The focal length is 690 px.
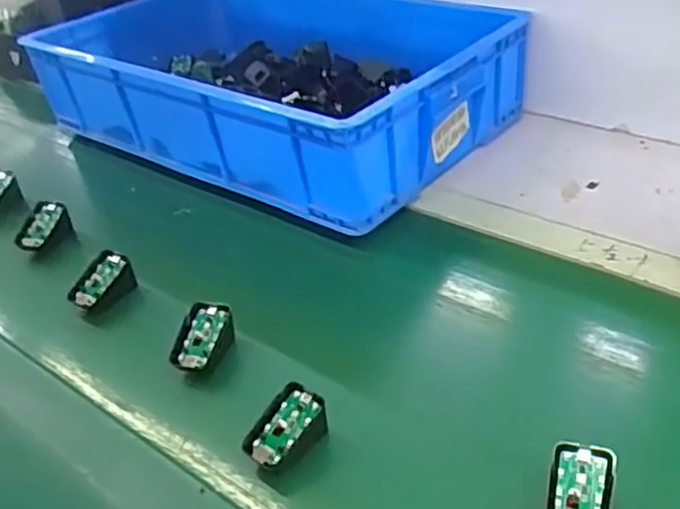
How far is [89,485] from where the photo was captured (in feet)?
1.930

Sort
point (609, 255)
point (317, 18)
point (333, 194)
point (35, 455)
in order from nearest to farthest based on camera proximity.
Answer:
point (35, 455), point (609, 255), point (333, 194), point (317, 18)

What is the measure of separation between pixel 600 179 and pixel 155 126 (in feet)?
1.929

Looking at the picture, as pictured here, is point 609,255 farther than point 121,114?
No

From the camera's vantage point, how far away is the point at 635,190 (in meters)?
0.784

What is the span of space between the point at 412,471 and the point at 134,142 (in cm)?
63.7

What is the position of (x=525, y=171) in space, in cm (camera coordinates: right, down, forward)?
(23.7, -10.5, 86.9)

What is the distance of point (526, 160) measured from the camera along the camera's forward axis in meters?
0.891

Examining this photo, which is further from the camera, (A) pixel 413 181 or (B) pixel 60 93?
(B) pixel 60 93

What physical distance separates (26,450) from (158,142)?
49.0 cm

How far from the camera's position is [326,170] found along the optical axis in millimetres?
773

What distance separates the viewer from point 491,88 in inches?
35.41

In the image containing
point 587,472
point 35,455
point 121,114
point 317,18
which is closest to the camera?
point 587,472

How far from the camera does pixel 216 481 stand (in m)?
0.568

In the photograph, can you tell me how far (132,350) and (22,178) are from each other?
416mm

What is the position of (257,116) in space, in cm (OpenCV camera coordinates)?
(-9.1, -15.6, 79.7)

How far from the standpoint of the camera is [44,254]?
0.898 m

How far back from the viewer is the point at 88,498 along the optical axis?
0.580 m

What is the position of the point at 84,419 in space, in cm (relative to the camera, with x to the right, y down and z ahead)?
(-22.3, 14.5, 62.4)

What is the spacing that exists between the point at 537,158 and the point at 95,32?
75.9 cm

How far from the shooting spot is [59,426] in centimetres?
62.9

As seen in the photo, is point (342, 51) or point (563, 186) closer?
point (563, 186)

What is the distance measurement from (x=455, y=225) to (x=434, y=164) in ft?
0.365
